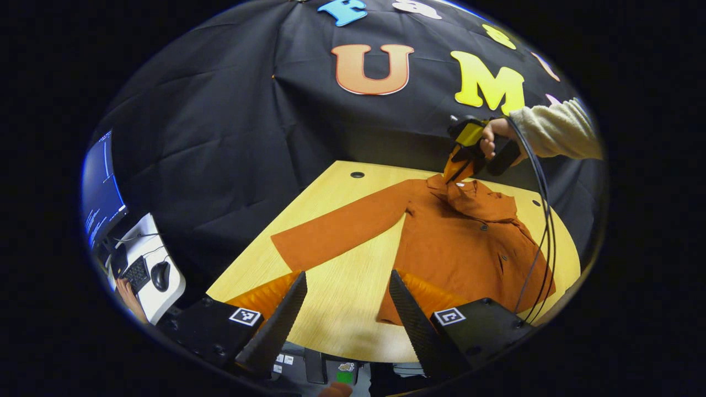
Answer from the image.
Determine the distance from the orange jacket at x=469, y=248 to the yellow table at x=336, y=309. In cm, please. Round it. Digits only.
30
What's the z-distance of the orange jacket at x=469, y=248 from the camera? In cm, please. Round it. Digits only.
31
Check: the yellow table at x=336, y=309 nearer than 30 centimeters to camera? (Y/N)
Y
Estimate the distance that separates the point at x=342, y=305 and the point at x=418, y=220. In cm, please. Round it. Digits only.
29
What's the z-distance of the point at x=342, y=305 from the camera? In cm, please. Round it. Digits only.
22
